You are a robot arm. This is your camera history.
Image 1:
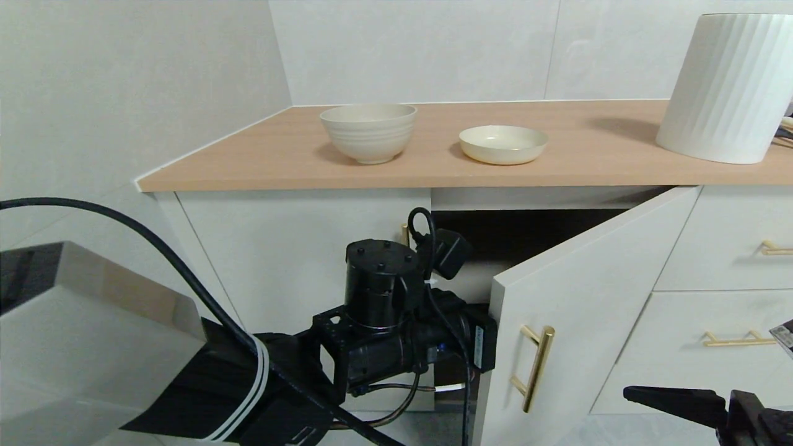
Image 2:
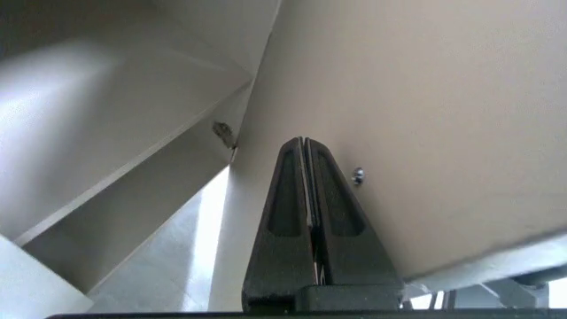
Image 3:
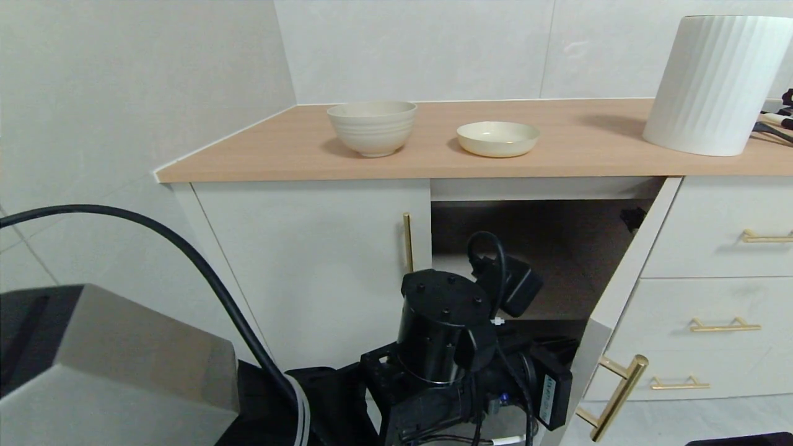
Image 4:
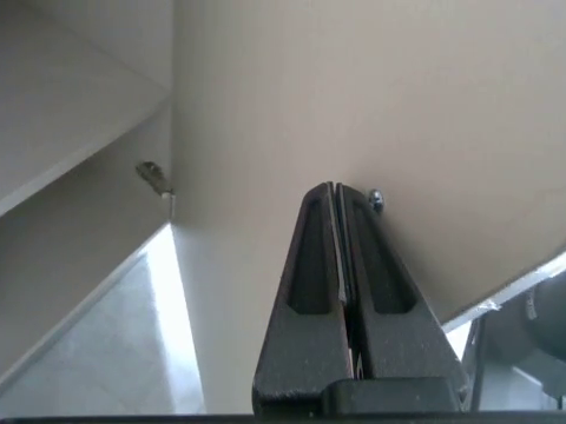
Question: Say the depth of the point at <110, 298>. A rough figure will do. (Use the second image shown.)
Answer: 0.60m

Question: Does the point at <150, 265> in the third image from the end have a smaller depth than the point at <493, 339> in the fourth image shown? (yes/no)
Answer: No

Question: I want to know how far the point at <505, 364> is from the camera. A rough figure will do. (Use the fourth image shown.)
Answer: 0.35m

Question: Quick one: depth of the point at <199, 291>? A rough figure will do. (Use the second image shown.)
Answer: 0.65m

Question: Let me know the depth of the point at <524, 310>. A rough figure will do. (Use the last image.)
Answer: 0.37m

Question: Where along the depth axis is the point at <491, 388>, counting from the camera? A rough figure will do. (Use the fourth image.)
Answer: 0.34m

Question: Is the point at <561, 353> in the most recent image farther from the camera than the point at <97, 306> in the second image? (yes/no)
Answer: No

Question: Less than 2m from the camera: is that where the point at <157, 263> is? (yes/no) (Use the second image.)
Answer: Yes

